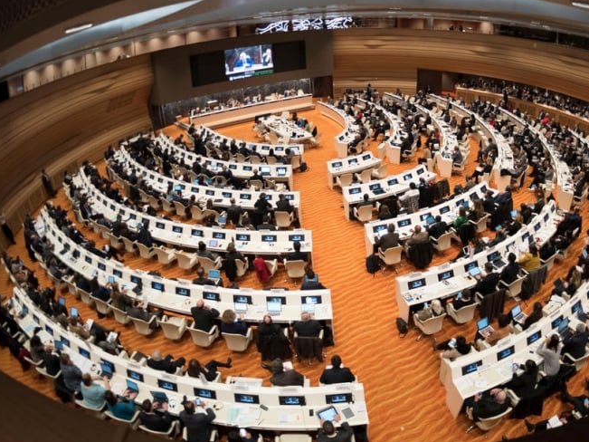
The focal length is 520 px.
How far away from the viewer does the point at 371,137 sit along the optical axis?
2152 centimetres

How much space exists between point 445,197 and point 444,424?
8183mm

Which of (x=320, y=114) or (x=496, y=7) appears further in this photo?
(x=320, y=114)

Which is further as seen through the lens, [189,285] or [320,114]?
[320,114]

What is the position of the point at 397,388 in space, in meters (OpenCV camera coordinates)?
(1.80, 2.90, 9.09)

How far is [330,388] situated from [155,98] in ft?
63.4

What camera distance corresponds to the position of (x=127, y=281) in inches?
450

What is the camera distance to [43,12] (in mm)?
3266

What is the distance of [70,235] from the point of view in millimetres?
13625

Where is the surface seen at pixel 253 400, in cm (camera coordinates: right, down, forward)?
(-59, 267, 802)

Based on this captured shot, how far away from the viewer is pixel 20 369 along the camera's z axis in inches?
414

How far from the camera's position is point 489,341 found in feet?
31.0

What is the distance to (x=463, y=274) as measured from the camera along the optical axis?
10644 mm

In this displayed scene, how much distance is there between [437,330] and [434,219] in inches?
147

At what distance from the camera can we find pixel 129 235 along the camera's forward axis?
44.7 ft

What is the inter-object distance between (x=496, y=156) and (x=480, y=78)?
1070cm

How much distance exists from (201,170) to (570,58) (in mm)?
15144

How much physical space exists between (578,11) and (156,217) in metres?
11.0

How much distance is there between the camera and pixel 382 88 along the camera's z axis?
28.6m

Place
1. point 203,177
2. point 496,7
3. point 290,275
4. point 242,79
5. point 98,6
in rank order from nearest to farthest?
1. point 98,6
2. point 496,7
3. point 290,275
4. point 203,177
5. point 242,79

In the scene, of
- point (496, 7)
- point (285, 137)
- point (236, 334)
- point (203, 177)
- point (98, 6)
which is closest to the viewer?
point (98, 6)

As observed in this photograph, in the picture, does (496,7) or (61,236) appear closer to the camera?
(496,7)

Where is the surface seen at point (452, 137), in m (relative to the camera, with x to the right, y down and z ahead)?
(5.98, -3.16, 19.15)
